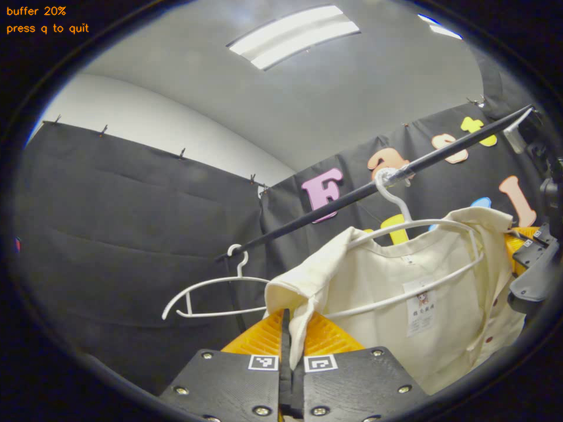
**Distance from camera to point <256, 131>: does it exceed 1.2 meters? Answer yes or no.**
yes

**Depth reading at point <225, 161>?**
approx. 1.85 meters

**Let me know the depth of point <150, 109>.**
approx. 1.30 meters

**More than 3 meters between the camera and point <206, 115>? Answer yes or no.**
no

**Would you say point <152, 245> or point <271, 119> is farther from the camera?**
point <271, 119>

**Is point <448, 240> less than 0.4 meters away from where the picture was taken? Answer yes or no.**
yes

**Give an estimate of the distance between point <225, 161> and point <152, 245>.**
approx. 1.37 meters

